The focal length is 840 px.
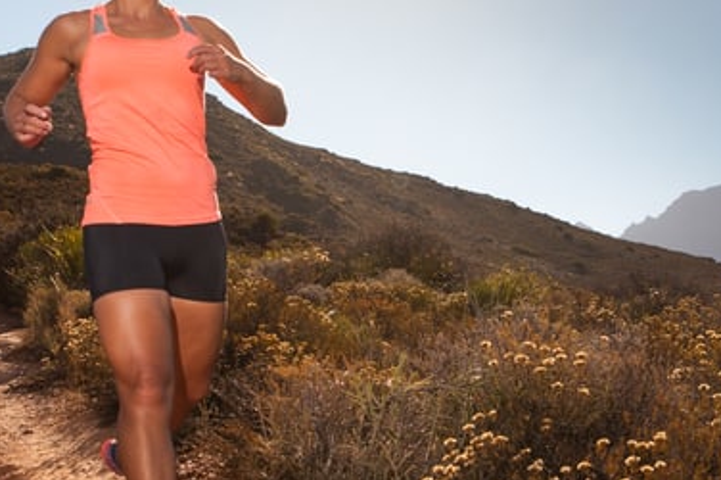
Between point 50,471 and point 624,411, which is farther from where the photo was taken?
point 50,471

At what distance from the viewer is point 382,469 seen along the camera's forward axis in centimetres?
392

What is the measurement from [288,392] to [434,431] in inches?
46.6

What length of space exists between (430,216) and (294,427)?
40.8 meters

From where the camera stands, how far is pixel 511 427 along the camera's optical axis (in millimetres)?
3984

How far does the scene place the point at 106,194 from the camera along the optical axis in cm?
320

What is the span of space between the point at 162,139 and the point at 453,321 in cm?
443

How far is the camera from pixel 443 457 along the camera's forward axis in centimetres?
375

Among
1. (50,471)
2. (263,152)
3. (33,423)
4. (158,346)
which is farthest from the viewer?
(263,152)

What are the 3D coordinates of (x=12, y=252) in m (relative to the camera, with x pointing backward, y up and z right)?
(-13.56, -0.23, -5.53)

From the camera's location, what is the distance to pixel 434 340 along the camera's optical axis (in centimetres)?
560

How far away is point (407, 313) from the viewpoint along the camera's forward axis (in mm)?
7600

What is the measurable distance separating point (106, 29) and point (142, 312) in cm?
109

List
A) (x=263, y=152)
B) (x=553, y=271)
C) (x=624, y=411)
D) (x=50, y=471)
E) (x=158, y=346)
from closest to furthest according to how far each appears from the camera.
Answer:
(x=158, y=346) < (x=624, y=411) < (x=50, y=471) < (x=553, y=271) < (x=263, y=152)

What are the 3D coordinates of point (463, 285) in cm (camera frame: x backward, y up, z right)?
(-1174, -65, 143)

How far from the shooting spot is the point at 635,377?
4.04 m

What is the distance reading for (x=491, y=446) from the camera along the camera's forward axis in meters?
3.72

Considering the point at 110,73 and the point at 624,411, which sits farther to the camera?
the point at 624,411

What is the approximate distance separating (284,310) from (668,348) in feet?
9.96

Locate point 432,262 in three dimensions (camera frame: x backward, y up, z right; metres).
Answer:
(-13.42, -0.37, 1.15)

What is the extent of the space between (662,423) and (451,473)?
104 cm

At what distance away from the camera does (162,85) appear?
10.8 ft
